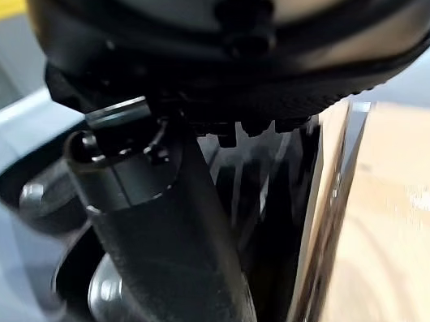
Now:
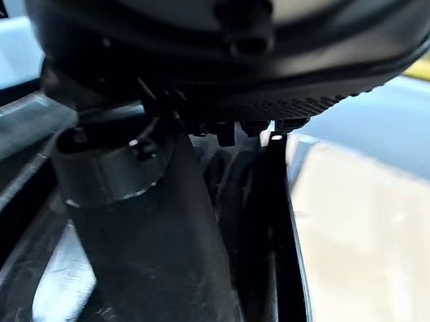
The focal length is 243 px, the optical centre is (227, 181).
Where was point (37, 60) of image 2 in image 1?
hidden
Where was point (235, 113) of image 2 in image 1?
on the gripper
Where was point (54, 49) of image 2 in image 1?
on the gripper
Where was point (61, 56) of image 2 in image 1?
on the gripper
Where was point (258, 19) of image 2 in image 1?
on the gripper
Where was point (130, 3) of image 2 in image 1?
on the gripper
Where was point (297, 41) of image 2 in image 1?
on the gripper
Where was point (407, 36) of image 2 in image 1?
on the gripper
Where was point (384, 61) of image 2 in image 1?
on the gripper
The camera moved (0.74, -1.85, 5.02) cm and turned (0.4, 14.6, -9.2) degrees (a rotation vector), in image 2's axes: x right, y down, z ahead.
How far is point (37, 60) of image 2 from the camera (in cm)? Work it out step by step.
Same point in image 1: hidden, so can't triangulate
Depth ~ 25.2 cm
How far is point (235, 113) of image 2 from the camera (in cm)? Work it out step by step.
Same point in image 1: it moves with the camera, so can't triangulate
Depth ~ 6.5 cm
